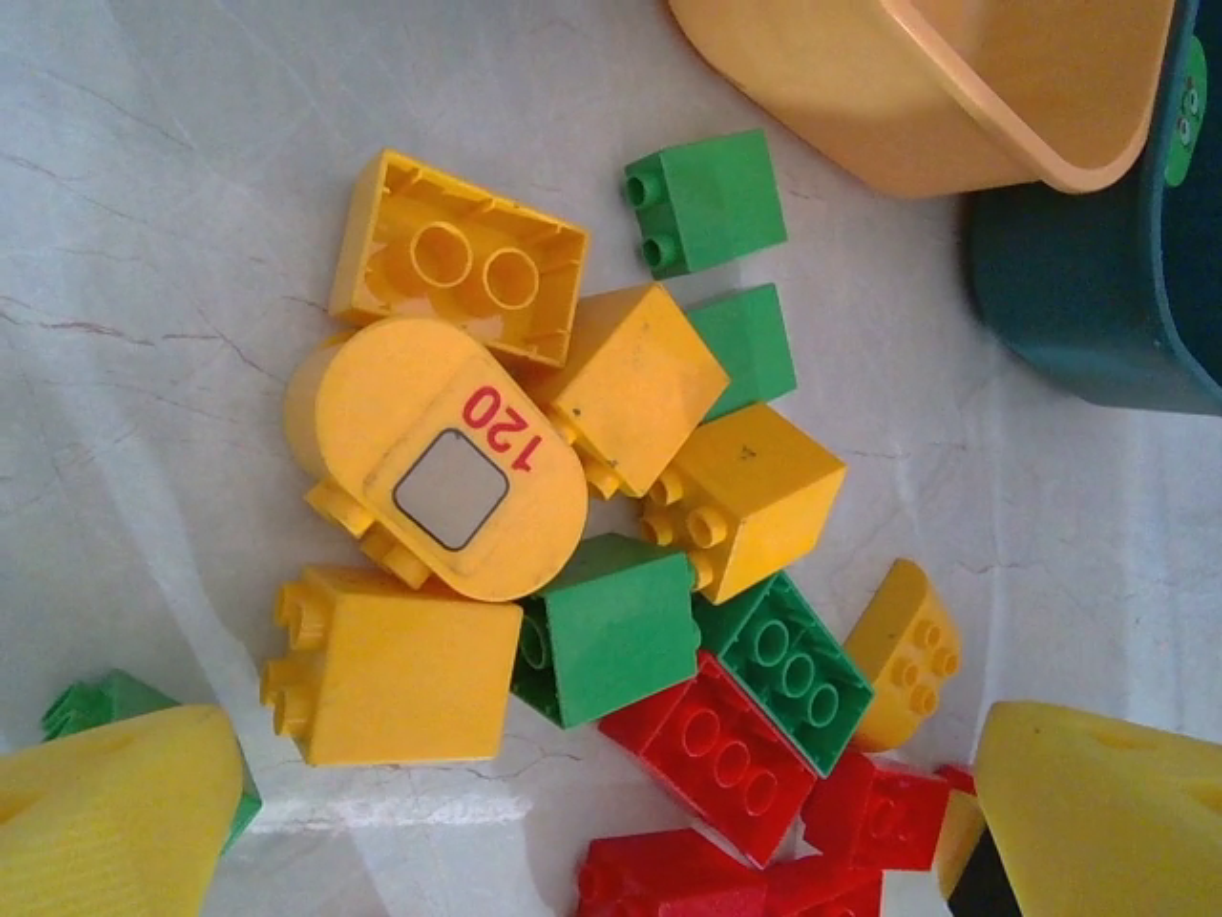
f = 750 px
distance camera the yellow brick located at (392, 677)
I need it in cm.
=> About 14.0 cm
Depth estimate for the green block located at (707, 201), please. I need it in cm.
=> About 19.5 cm
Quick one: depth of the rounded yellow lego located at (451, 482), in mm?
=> About 144 mm
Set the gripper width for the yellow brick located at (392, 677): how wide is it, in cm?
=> About 4.4 cm
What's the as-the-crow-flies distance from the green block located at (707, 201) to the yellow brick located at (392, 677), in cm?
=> About 13.8 cm
